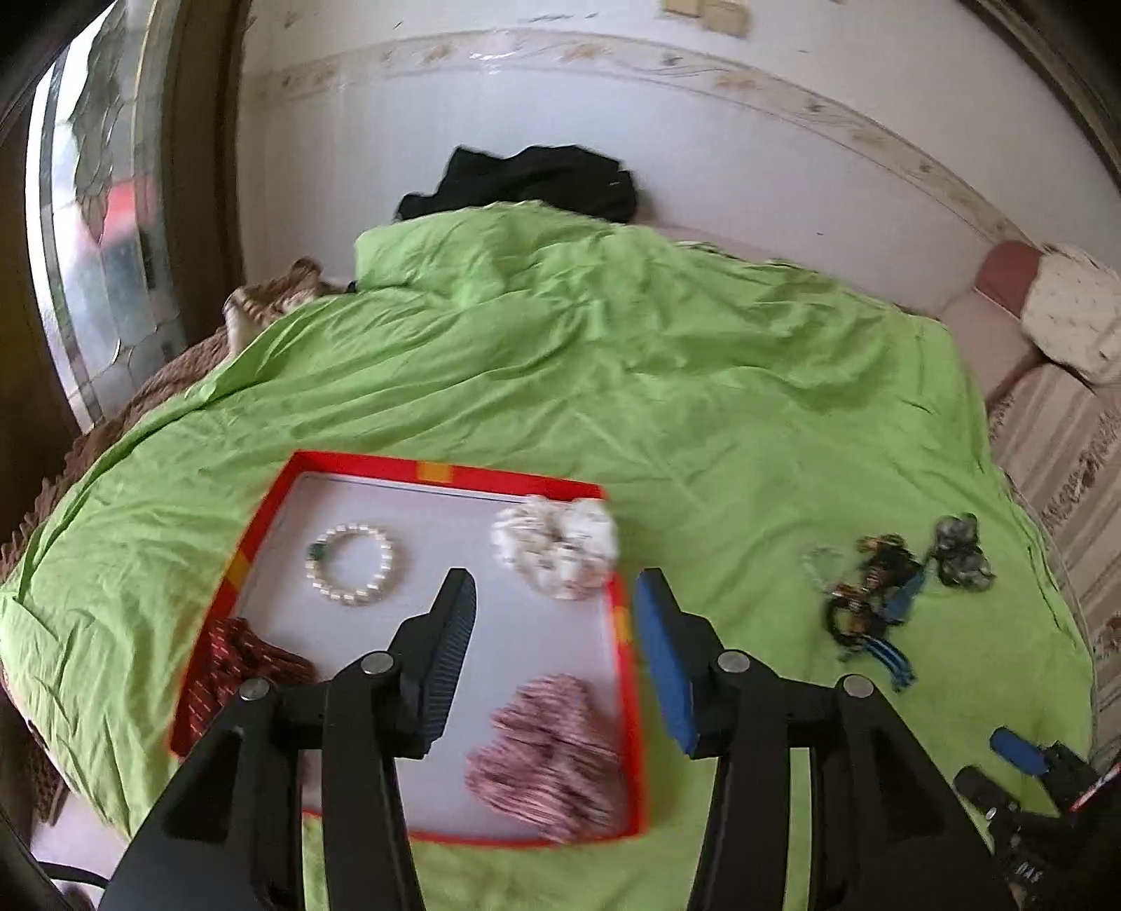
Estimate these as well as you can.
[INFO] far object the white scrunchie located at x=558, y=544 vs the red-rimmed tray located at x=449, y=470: red-rimmed tray
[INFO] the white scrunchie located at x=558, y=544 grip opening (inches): 3.4
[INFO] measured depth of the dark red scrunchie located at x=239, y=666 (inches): 6.8
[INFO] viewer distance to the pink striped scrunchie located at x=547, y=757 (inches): 7.3
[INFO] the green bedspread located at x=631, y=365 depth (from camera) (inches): 22.3
